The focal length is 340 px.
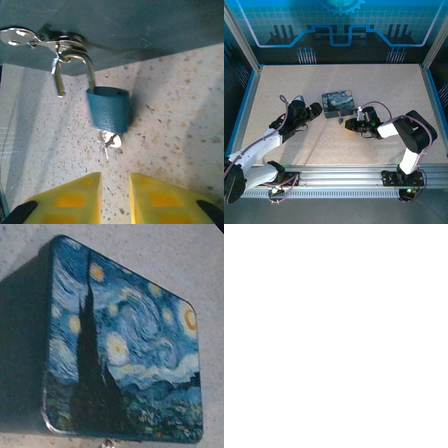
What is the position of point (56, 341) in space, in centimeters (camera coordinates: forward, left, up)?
(19.7, 3.3, -0.3)

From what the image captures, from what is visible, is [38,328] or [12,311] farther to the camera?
[12,311]

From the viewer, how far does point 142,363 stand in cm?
25.3

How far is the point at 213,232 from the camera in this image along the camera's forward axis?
616mm

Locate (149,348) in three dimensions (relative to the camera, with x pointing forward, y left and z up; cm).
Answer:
(26.5, -2.8, -1.0)

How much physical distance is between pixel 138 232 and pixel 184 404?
0.795ft

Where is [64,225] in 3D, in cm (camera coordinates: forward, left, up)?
(33.9, 4.8, 11.0)

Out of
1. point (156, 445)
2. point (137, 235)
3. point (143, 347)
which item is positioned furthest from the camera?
point (137, 235)

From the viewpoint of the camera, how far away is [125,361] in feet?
0.786

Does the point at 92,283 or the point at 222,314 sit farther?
the point at 222,314

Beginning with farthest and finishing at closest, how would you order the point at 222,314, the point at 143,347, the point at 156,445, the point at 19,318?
the point at 222,314
the point at 156,445
the point at 143,347
the point at 19,318

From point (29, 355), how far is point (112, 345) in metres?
0.060

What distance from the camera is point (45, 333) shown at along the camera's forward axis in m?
0.194

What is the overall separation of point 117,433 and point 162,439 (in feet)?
0.169

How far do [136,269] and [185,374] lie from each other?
0.167 meters

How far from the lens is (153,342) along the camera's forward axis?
271 mm

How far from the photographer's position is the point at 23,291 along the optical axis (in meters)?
0.225

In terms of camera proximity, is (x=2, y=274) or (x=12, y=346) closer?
(x=12, y=346)

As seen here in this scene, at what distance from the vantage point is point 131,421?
23.0cm

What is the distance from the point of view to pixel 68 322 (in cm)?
20.8

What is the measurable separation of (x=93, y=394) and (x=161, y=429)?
0.236ft

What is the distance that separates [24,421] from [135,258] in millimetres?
283

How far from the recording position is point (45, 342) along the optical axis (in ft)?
0.631
